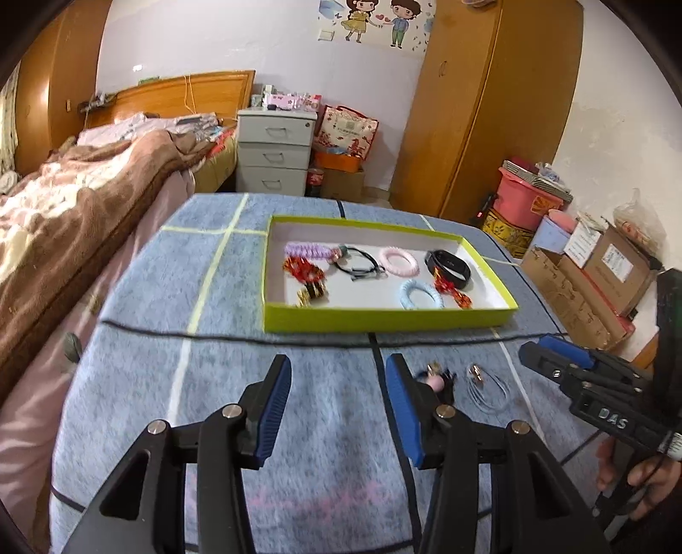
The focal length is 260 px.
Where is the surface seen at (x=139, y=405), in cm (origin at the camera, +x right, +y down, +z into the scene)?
(-13.9, 7.9, 13.3)

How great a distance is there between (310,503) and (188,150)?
1.274 metres

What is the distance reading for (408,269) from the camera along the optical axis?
0.990 ft

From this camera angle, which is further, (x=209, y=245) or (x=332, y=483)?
(x=209, y=245)

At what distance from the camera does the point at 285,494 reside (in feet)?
0.394

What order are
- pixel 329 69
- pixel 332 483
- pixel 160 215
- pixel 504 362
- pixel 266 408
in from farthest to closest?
pixel 329 69 > pixel 160 215 > pixel 504 362 > pixel 332 483 > pixel 266 408

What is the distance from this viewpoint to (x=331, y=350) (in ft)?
0.684

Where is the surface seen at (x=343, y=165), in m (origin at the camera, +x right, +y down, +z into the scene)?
(0.042, -0.787, 1.481)

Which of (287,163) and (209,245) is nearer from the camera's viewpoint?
(209,245)

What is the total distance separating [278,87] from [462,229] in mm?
1562

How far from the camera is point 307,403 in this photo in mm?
172

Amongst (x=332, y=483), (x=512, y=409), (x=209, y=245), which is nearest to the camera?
(x=332, y=483)

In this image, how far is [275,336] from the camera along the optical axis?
209mm

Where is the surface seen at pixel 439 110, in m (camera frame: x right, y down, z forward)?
(0.525, -0.941, 1.030)

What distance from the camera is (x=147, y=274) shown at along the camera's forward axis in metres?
0.224

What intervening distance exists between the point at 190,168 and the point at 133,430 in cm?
96.6

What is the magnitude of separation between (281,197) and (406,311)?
11.67 inches

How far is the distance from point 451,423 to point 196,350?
0.183 metres

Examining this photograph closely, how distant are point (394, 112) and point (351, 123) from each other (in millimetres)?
356

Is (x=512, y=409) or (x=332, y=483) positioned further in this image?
(x=512, y=409)

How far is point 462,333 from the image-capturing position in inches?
9.87

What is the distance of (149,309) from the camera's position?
0.195 meters

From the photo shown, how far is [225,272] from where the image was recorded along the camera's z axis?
25.3 centimetres
